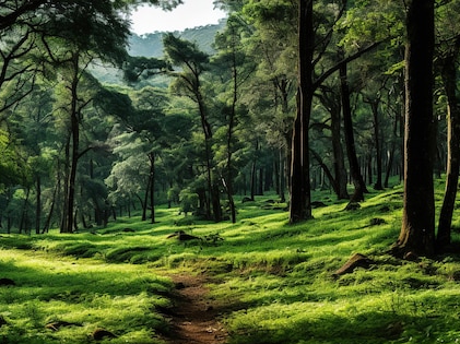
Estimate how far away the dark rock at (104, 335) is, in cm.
754.3
